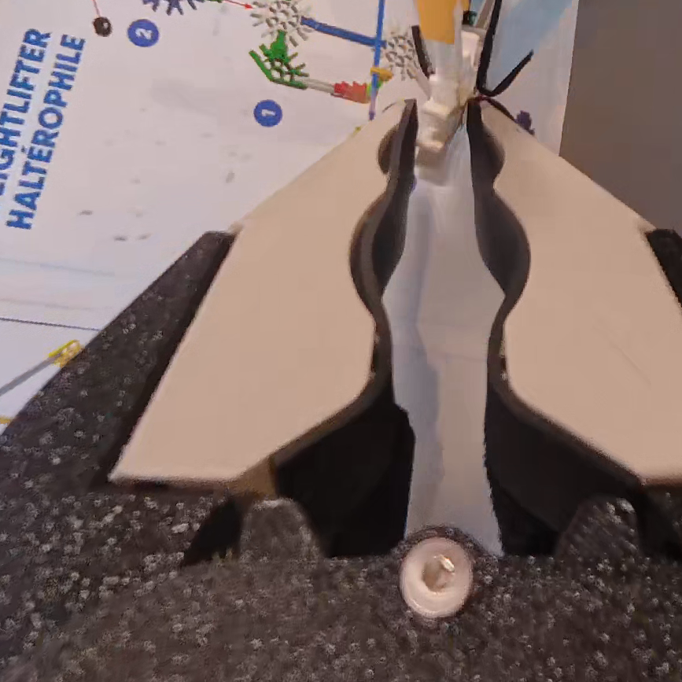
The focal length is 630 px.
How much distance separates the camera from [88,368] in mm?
84

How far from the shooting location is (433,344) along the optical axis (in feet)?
0.559

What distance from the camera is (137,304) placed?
92mm

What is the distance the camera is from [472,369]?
17.3 centimetres

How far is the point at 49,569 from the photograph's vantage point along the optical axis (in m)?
0.069

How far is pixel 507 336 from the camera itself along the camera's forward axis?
79 millimetres

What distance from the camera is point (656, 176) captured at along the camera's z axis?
0.178 meters
